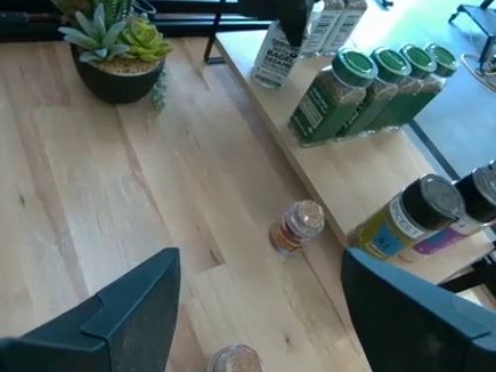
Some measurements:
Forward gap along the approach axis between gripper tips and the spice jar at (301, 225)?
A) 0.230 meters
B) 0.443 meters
A) 0.230 meters
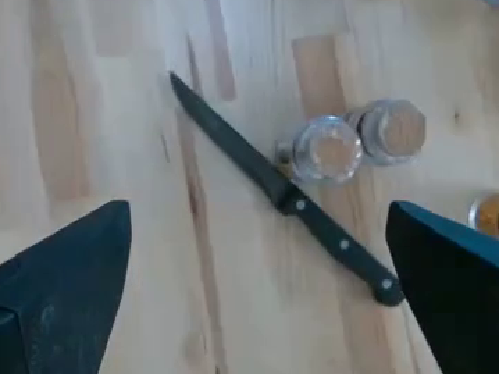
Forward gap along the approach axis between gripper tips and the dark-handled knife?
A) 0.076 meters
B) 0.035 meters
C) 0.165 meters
C) 0.165 meters
